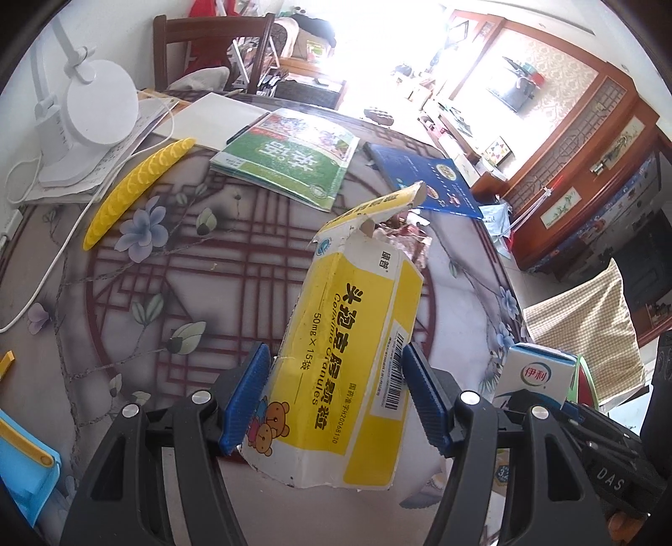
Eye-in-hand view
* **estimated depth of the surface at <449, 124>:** 251 cm
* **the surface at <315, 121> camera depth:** 44 cm
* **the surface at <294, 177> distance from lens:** 33 cm
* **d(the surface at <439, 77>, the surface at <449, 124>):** 162 cm
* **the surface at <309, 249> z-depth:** 30 cm
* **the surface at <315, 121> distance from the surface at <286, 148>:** 14 cm
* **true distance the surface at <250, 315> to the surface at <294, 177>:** 20 cm
